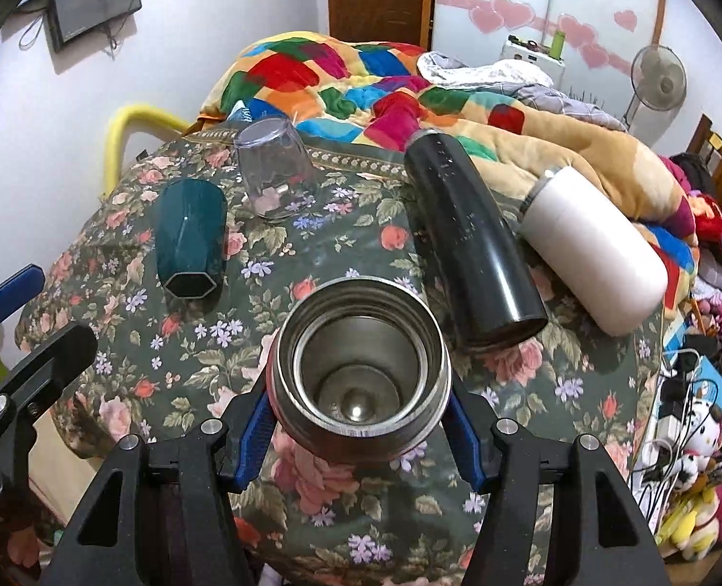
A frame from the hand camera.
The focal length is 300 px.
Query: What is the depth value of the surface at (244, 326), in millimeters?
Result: 215 mm
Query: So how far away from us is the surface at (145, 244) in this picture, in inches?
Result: 12.0 in
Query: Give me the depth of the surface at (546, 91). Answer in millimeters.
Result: 504 mm
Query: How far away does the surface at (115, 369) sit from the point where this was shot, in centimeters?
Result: 19.3 cm
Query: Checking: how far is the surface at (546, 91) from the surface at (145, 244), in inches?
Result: 34.7 in
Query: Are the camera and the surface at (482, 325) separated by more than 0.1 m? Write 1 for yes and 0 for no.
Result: 1
